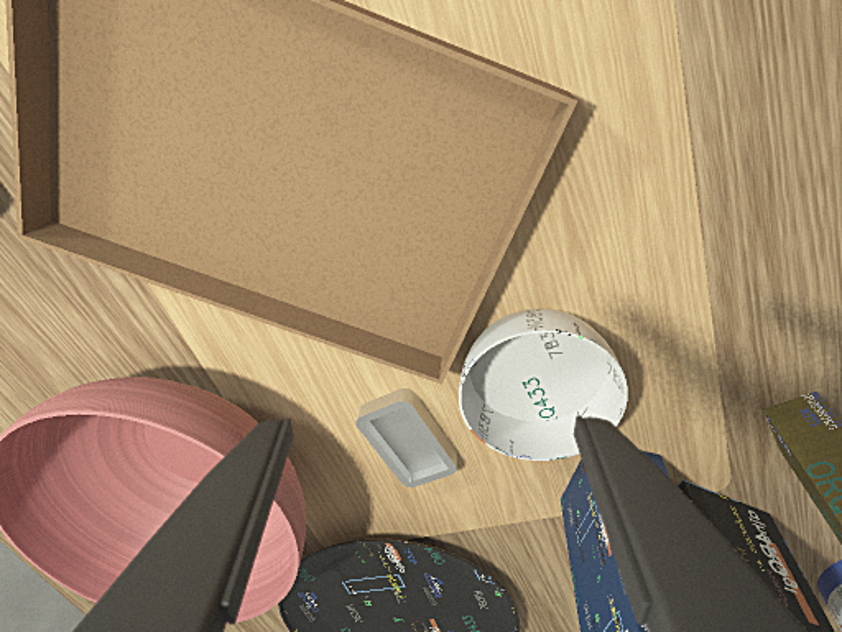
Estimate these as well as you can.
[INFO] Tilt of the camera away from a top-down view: 31°
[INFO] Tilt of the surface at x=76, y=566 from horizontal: 85°
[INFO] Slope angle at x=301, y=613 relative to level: 21°
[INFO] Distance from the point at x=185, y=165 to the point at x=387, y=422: 20.3 cm
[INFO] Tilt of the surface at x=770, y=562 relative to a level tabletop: 90°
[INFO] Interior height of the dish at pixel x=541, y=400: 3.0 cm
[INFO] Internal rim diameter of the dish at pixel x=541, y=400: 9.3 cm
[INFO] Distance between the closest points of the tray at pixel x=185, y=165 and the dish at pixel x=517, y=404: 0.8 cm
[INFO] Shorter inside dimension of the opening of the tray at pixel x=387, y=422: 3.2 cm
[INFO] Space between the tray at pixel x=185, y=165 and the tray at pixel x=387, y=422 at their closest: 3.2 cm
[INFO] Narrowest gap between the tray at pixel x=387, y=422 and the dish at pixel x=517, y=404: 3.4 cm
